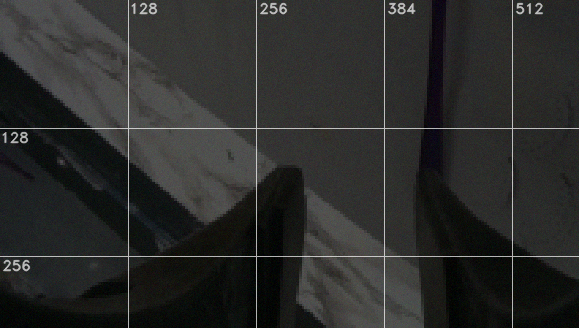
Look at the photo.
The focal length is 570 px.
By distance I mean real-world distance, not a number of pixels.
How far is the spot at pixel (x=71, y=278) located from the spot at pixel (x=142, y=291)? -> 708 millimeters.
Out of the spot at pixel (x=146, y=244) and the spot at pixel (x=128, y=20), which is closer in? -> The spot at pixel (x=128, y=20).
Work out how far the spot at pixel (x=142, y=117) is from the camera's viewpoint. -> 395 millimeters.
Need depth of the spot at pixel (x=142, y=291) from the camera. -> 76 millimeters.
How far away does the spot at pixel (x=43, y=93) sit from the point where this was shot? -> 478 millimeters.
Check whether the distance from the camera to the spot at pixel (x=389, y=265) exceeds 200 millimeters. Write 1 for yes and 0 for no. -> 1
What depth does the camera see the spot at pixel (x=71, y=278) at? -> 734 millimeters.
